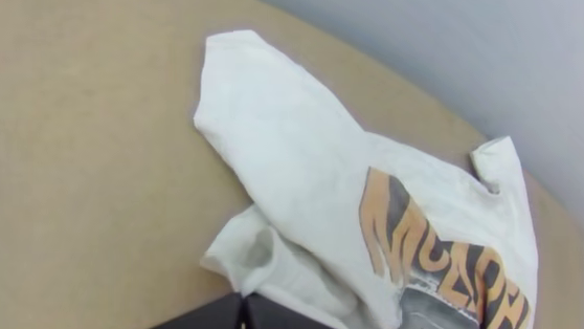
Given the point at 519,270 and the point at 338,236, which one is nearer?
the point at 338,236

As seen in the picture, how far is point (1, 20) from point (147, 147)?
0.713 feet

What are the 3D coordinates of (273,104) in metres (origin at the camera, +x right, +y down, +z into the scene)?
(-0.016, -0.054, 0.319)

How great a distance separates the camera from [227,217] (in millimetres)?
293

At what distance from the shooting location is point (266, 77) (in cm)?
32.6

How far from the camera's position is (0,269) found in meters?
0.20

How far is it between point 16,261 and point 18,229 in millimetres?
25

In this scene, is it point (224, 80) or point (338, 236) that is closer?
point (338, 236)

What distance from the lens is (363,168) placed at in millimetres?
328

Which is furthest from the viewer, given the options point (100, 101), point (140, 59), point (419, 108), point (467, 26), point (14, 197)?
point (419, 108)

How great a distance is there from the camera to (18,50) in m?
0.26

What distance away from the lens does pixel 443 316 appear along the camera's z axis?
0.34 m

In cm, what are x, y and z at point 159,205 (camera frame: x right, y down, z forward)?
(-10.4, 3.2, 27.1)

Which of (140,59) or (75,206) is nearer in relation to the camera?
(75,206)

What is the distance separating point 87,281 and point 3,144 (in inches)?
5.37

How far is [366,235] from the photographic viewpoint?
312mm

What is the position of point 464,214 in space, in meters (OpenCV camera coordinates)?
(0.219, 0.056, 0.417)

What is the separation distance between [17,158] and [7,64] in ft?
0.33

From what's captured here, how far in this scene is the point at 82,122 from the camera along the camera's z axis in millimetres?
264

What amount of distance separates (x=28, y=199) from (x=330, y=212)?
0.807ft

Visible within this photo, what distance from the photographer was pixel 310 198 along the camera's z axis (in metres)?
0.30

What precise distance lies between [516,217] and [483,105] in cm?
17.8

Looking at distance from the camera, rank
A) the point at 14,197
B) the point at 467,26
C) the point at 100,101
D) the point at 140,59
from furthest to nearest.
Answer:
the point at 467,26 > the point at 140,59 > the point at 100,101 > the point at 14,197
